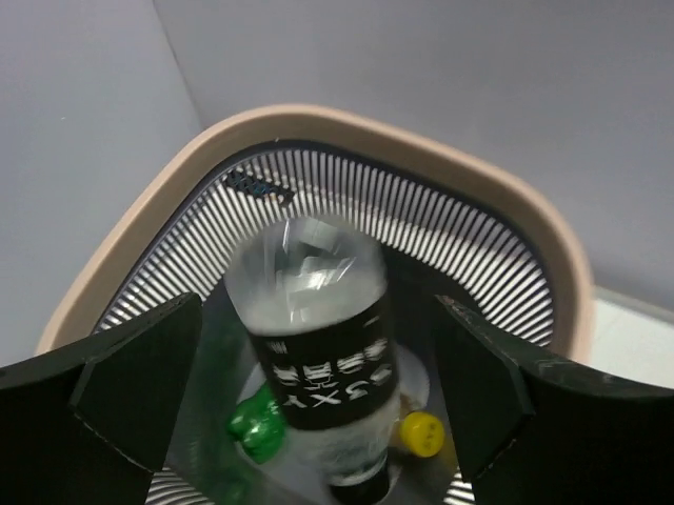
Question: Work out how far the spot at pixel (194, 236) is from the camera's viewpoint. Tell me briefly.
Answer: Somewhere near 11.0 in.

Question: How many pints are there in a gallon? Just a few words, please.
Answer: Eight pints.

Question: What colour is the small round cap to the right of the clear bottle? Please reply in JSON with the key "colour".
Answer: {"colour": "yellow"}

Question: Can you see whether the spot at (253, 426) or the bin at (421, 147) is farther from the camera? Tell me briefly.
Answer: That would be the spot at (253, 426).

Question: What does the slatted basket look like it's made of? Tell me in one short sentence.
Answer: It appears to be made of plastic.

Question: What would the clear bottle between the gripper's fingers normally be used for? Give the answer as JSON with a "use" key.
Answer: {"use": "holding a drink or other liquid"}

